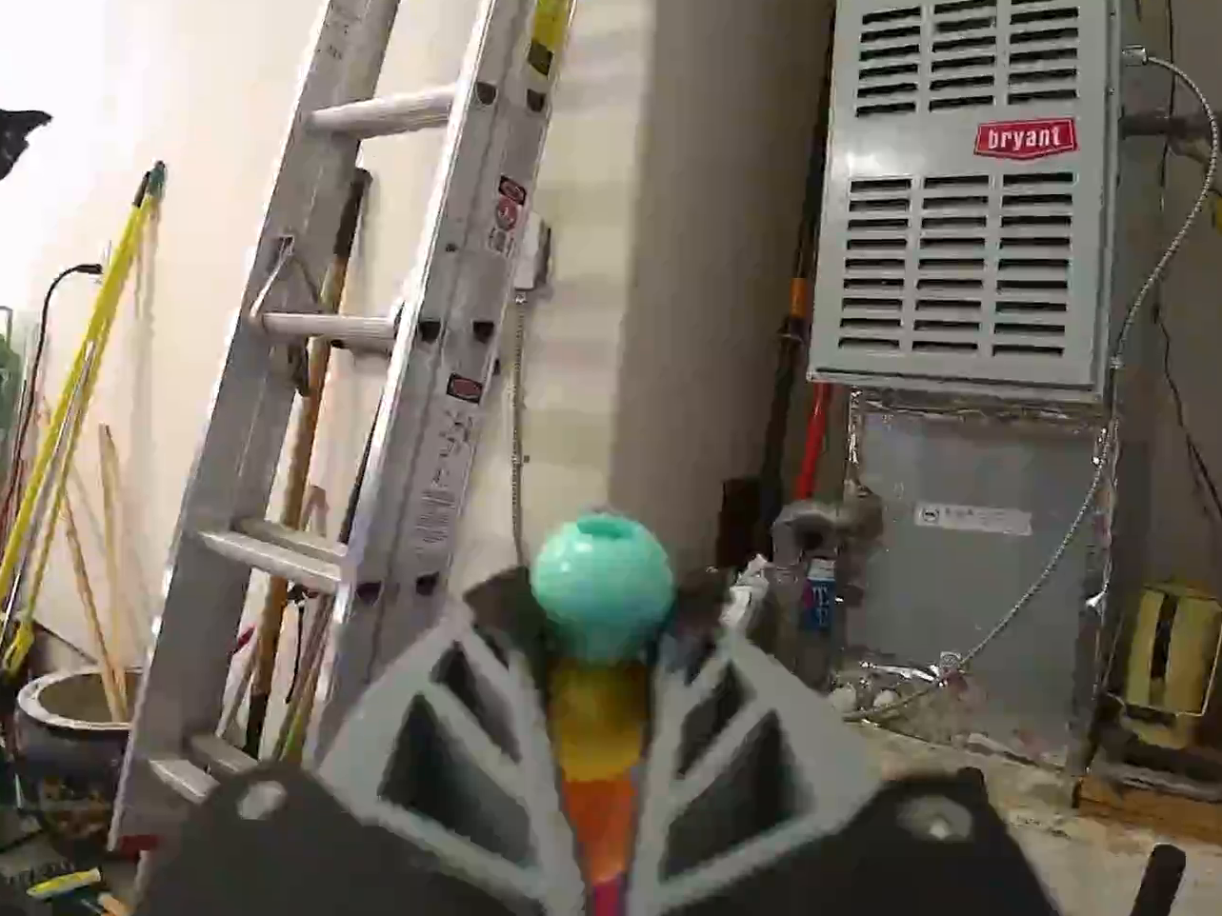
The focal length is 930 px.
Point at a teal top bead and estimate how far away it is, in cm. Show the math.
Position in the image: (603, 578)
Edges: (548, 619), (667, 556)
Apparent span = sqrt((667 - 548)^2 + (619 - 556)^2) = 135 px
True span ≈ 1.4 cm
Depth = focal length * true span / apparent span = 930 * 1.4 / 135 = 9.6 cm
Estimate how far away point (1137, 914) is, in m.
0.698
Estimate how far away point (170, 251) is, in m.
2.043
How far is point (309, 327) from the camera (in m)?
1.218
